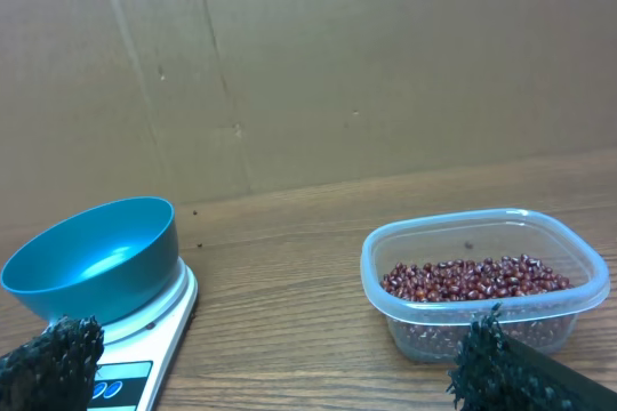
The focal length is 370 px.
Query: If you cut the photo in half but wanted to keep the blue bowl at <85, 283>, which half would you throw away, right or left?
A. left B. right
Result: B
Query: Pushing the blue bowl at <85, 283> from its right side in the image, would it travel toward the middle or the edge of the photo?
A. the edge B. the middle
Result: A
